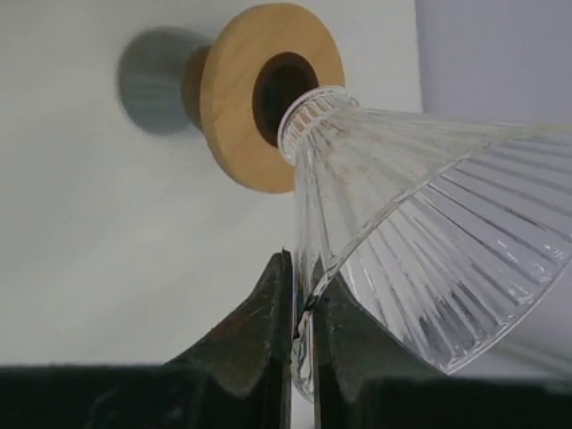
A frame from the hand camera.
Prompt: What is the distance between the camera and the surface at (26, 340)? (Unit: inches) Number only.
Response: 15.5

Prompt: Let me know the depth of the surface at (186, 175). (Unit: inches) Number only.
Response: 18.2

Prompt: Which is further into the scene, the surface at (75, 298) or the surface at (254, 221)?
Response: surface at (254, 221)

